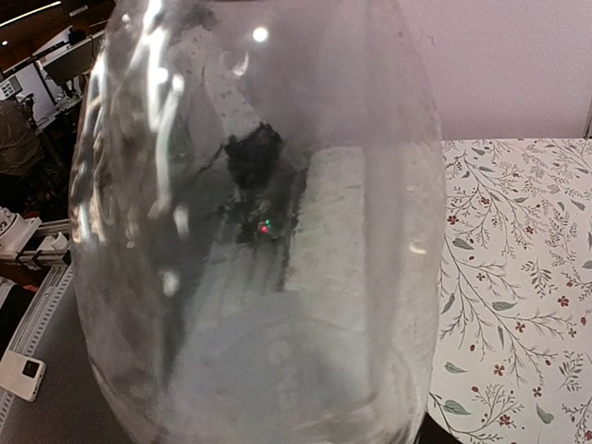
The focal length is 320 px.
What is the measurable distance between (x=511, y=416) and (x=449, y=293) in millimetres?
172

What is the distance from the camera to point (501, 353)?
28.1cm

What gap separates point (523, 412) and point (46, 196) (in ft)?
10.442

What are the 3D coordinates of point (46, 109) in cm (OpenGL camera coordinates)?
(-271.8, 120.3, -252.7)

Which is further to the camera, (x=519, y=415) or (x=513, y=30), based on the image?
(x=513, y=30)

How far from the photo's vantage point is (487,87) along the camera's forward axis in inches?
21.14

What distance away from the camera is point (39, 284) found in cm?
59.2

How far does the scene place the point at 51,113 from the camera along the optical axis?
101.04 inches

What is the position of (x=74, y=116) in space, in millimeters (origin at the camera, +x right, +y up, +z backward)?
(-2368, 1110, -2653)

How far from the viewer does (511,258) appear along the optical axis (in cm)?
36.4

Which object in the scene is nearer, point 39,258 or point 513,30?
point 513,30

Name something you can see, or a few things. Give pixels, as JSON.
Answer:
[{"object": "bottle", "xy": [258, 231]}]

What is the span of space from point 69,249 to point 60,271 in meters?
0.064

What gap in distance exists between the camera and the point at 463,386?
0.271m

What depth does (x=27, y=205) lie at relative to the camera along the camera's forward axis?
2121mm

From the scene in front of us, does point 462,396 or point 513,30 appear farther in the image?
point 513,30

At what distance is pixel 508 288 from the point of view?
13.21 inches

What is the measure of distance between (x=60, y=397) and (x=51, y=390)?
0.030 m
